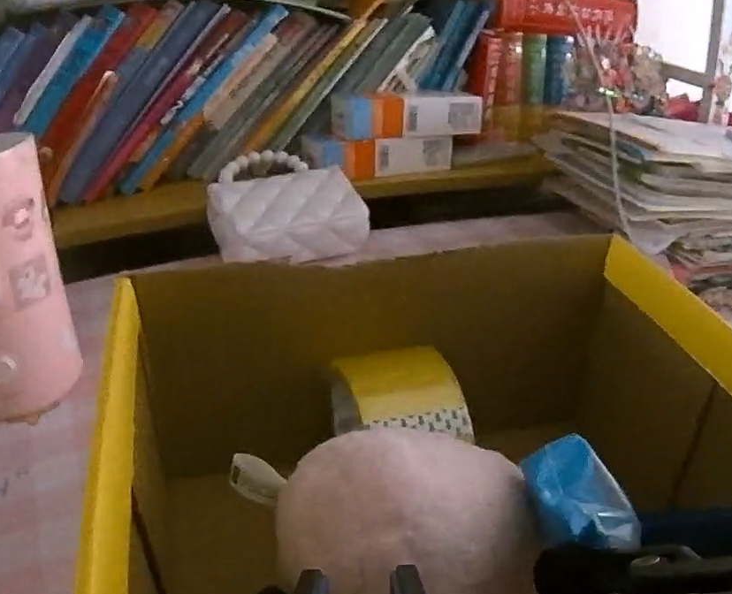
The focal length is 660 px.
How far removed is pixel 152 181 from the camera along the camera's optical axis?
25.11 inches

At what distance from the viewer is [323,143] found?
2.109 feet

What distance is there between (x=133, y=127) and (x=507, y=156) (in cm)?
40.3

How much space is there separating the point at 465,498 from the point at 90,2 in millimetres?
550

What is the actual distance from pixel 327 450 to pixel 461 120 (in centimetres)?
54.2

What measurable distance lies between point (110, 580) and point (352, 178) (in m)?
0.55

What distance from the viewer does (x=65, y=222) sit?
580mm

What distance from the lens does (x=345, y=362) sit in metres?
0.29

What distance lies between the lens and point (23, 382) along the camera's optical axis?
0.36m

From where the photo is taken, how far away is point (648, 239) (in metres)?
0.56

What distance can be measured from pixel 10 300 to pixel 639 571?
0.35 meters

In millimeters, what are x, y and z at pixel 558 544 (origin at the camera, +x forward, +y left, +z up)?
(169, -54, -67)

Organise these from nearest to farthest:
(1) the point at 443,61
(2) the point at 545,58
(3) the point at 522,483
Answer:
(3) the point at 522,483 < (1) the point at 443,61 < (2) the point at 545,58

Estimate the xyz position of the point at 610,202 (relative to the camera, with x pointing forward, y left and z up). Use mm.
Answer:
(571, -219, 92)

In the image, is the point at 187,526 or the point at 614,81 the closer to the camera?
the point at 187,526

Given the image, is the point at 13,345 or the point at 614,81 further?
the point at 614,81

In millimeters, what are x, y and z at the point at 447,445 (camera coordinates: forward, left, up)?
(199, -25, -45)

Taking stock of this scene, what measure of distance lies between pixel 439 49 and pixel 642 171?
27.5cm

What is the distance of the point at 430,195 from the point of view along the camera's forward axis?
0.70 meters

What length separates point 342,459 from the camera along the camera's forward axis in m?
0.20

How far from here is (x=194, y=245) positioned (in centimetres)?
60.9

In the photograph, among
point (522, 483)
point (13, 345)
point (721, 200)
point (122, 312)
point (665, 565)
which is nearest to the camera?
point (665, 565)

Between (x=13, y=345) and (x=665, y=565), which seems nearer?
(x=665, y=565)
